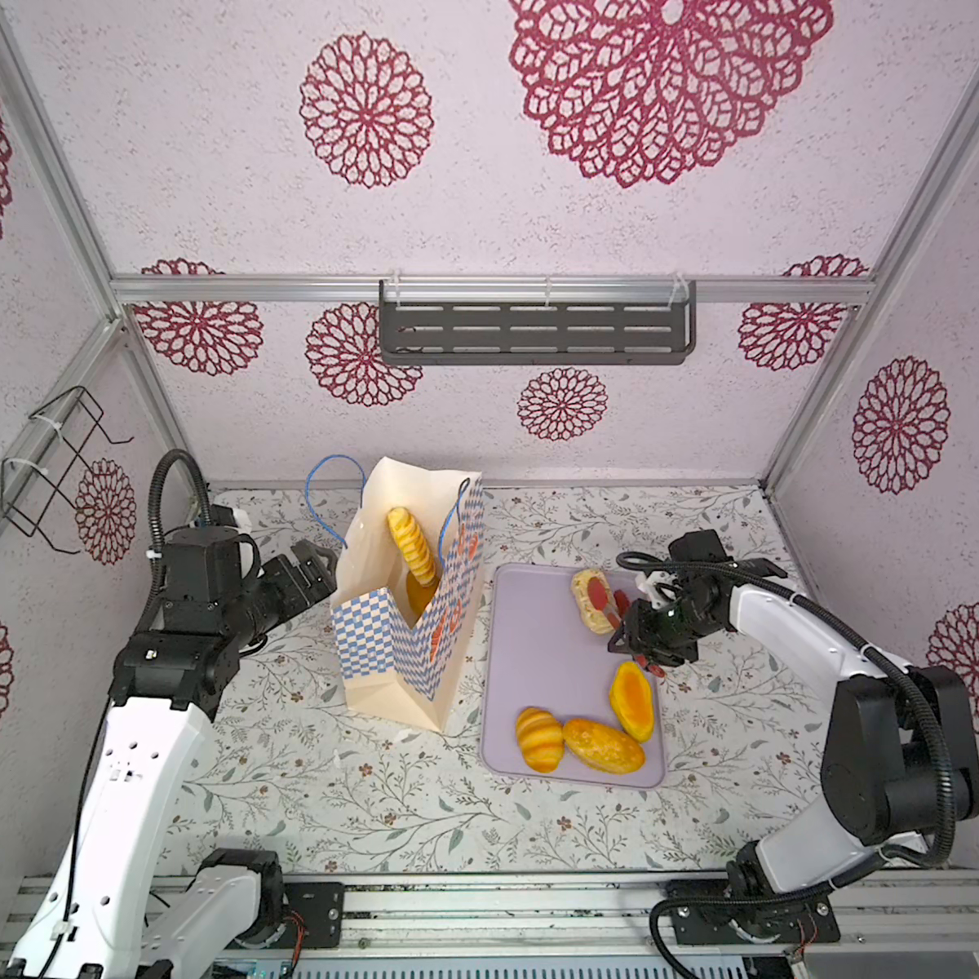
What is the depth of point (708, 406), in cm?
115.7
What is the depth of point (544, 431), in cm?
120.6
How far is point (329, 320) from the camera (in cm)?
101.0
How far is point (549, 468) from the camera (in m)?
1.278
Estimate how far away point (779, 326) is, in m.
1.026
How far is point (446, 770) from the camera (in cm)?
87.7
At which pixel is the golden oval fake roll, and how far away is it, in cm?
(594, 745), 84.5 cm
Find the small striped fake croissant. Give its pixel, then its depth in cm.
(542, 737), 86.8 cm
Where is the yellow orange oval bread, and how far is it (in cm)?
(631, 693), 91.3 cm
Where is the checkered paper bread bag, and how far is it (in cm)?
(406, 613), 73.2 cm
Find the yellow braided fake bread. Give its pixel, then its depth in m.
(410, 540), 0.943 m
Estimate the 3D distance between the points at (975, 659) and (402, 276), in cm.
96.8
